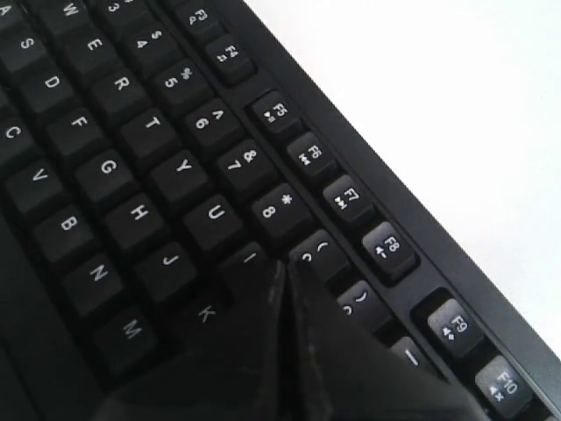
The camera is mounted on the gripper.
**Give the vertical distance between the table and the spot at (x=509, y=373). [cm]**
It's 2.6cm up.

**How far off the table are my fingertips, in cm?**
I'd estimate 2.8cm.

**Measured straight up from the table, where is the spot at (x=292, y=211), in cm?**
It's 2.4cm up.

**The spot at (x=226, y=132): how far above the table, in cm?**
Its height is 2.3cm.

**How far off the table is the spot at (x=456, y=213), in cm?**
Its height is 0.0cm.

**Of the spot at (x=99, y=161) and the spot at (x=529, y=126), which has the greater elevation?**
It's the spot at (x=99, y=161).

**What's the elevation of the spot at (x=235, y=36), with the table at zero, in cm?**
It's 2.1cm up.

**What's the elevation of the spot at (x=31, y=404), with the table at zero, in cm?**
Its height is 1.9cm.

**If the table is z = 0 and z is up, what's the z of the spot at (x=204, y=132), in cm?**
Its height is 2.3cm.

